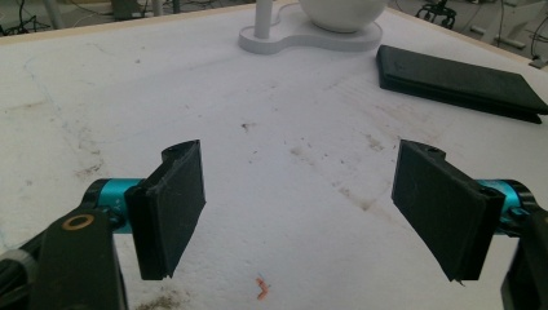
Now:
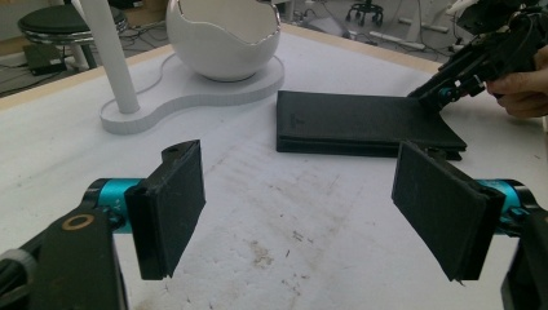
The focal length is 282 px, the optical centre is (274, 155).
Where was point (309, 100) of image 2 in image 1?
[408, 55]
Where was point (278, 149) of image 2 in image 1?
[381, 86]
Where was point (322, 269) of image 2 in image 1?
hidden
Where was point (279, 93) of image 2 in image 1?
[381, 47]
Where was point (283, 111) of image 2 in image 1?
[387, 59]
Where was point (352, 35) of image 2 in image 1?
hidden
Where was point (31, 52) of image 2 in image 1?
[117, 3]
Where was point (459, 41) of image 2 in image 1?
[535, 59]
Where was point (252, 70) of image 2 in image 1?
[358, 26]
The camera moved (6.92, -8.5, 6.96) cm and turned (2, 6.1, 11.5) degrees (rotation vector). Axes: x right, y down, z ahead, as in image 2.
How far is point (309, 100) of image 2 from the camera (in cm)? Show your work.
Match in image 1: (408, 55)
Lens distortion: small
With the camera's turn undone = (408, 55) rotated by (-2, -6.1, -11.5) degrees = (352, 49)
Parallax in y = 49 − 100 = -51 px
Pixels from centre = 49 − 155 = -106 px
Depth = (focal length × move down − pixels from centre × move ahead) ÷ parallax = (282 × (-8.5) − (-106) × 6.96) ÷ (-51) = (-2397 − (-737.76)) ÷ (-51) = -1659.24 ÷ (-51) = 32.5 cm
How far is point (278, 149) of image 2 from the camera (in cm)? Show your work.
Match in image 1: (381, 86)
Lens distortion: small
With the camera's turn undone = (381, 86) rotated by (-2, -6.1, -11.5) degrees = (333, 82)
Parallax in y = 82 − 149 = -67 px
Pixels from centre = 82 − 155 = -73 px
Depth = (focal length × move down − pixels from centre × move ahead) ÷ parallax = (282 × (-8.5) − (-73) × 6.96) ÷ (-67) = (-2397 − (-508.08)) ÷ (-67) = -1888.92 ÷ (-67) = 28.2 cm
